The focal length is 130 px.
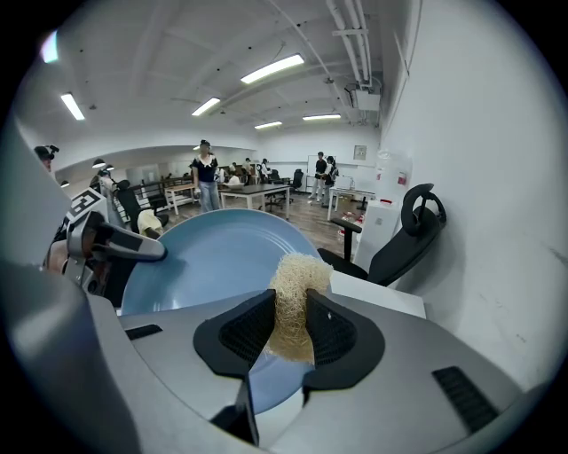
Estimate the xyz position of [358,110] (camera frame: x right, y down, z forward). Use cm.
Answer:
(200.8, -350.6, 301.6)

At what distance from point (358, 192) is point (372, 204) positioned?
1571 mm

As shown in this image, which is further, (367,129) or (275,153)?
(275,153)

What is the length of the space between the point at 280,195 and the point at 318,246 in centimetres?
292.8

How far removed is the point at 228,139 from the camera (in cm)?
475.4

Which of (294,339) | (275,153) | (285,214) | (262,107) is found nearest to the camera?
(294,339)

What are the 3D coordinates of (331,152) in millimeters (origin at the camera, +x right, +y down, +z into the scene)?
(1620, -2980, 4880)

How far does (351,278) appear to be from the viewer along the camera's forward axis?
15.75 inches

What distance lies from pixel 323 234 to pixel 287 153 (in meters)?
4.829

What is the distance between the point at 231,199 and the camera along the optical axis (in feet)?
15.395

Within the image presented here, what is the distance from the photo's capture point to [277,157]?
594.2 cm

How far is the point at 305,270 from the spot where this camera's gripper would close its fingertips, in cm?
2.6

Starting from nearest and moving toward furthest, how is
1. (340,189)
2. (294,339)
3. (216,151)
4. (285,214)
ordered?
(294,339)
(340,189)
(285,214)
(216,151)

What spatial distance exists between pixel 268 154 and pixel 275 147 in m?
0.514

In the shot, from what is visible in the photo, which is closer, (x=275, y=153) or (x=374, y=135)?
(x=374, y=135)

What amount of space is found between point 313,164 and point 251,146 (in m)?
3.121

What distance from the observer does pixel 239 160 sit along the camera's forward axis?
5.706m

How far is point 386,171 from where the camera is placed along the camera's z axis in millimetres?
954

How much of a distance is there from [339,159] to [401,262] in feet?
18.113

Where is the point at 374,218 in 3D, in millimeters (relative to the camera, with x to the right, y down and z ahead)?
(743, -75, 1079)

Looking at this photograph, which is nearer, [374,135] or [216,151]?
[374,135]

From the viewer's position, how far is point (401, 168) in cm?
86.9

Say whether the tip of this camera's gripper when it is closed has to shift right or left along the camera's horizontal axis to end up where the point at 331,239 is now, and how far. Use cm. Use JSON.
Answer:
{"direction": "right", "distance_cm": 68.7}

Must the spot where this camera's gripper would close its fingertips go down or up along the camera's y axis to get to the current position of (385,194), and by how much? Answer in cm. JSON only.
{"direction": "up", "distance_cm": 33.8}

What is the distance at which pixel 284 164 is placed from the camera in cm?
594.7

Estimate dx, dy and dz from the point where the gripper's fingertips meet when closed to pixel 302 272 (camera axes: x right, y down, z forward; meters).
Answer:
(0.016, -0.015, 0.002)

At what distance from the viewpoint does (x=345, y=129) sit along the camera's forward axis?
4284 mm
